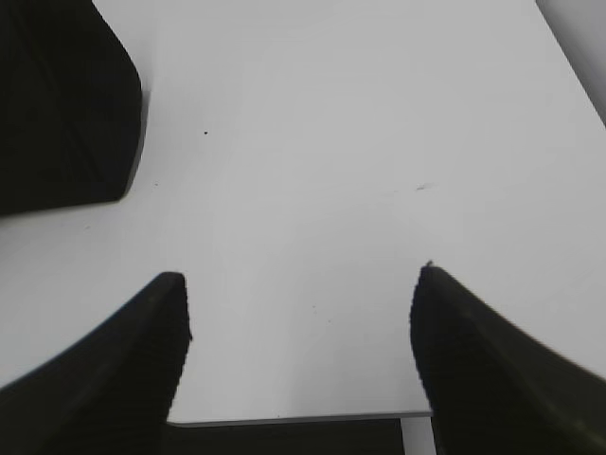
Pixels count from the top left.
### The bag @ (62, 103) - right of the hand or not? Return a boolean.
False

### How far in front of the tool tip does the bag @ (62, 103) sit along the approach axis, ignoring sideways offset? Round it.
Around 0.26m to go.

